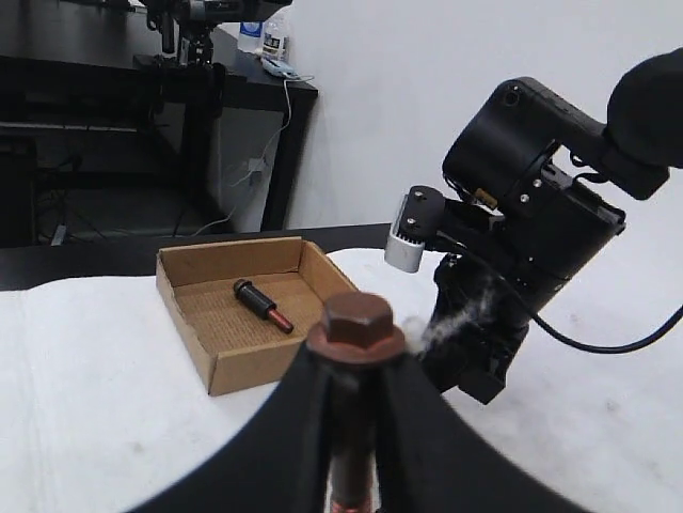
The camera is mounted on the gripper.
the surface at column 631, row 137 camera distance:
0.30 m
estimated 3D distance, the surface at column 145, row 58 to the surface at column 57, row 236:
0.82 m
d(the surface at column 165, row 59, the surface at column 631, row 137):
1.19 m
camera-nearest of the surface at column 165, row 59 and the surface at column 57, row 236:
the surface at column 165, row 59
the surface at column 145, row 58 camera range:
1.26 m
